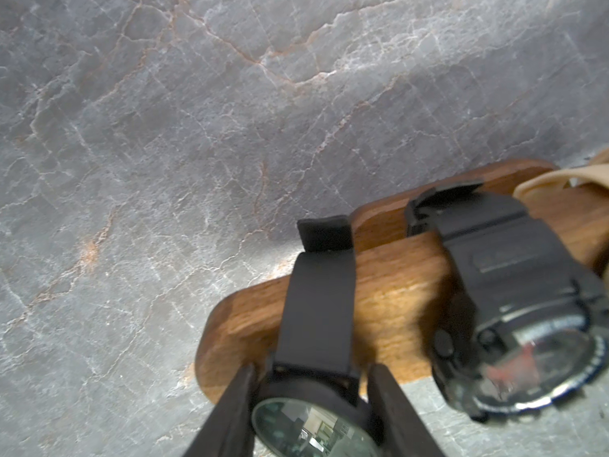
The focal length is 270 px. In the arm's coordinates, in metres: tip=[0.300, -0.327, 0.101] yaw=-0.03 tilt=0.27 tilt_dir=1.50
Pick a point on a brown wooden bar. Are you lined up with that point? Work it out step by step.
Brown wooden bar: at (390, 294)
Spot straight below the gripper: (306, 382)
Offset right in the picture ~ 0.026 m
Offset up in the picture ~ 0.032 m
Picture right, in the arm's axes = (cos(yaw), sin(yaw)) = (cos(-0.03), sin(-0.03)) = (1.000, -0.030)
Picture up, in the arm's axes = (-sin(yaw), cos(yaw)) = (0.030, 1.000)
Move = offset right * picture right + offset up * picture up = 0.026 * (1.000, -0.030) + 0.032 * (0.030, 1.000) = (0.027, 0.031) m
Target = tip + move = (0.300, -0.327) + (0.027, 0.031) = (0.327, -0.296) m
Length of the move = sqrt(0.027**2 + 0.031**2) = 0.041 m
Lined up (within 0.02 m)? 0.041 >= 0.02, so no
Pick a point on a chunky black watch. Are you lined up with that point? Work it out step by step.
Chunky black watch: at (516, 324)
Spot straight below the gripper: (306, 382)
Offset right in the picture ~ 0.052 m
Offset up in the picture ~ 0.032 m
Picture right, in the arm's axes = (cos(yaw), sin(yaw)) = (cos(-0.03), sin(-0.03)) = (1.000, -0.030)
Picture up, in the arm's axes = (-sin(yaw), cos(yaw)) = (0.030, 1.000)
Move = offset right * picture right + offset up * picture up = 0.052 * (1.000, -0.030) + 0.032 * (0.030, 1.000) = (0.053, 0.030) m
Target = tip + move = (0.300, -0.327) + (0.053, 0.030) = (0.353, -0.297) m
Length of the move = sqrt(0.053**2 + 0.030**2) = 0.061 m
Lined up (within 0.02 m)? 0.061 >= 0.02, so no
